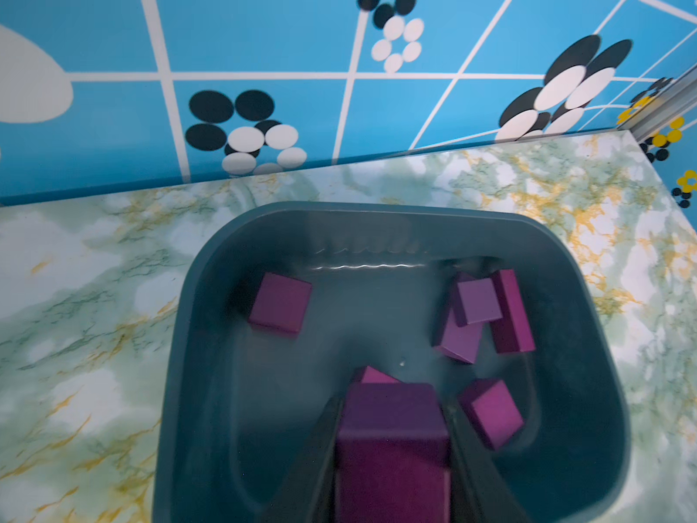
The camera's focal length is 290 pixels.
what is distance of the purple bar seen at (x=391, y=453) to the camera 7.4 centimeters.
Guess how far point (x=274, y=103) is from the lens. 20.4 centimeters.
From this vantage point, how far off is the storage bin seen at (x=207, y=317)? 15.5 centimeters.
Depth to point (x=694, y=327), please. 28.8 centimeters.
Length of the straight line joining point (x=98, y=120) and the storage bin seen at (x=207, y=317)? 12.7 centimeters.
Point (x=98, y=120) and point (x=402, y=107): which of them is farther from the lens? Point (x=402, y=107).
